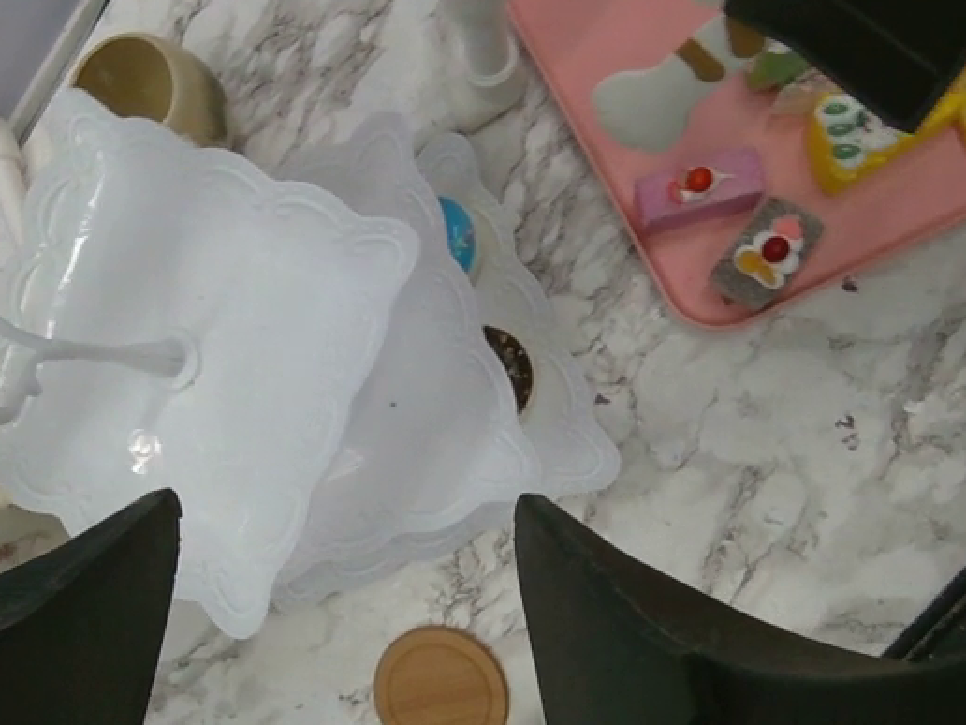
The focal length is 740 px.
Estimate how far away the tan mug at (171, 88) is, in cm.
47.4
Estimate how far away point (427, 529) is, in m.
0.350
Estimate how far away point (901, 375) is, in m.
0.411
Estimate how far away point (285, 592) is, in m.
0.512
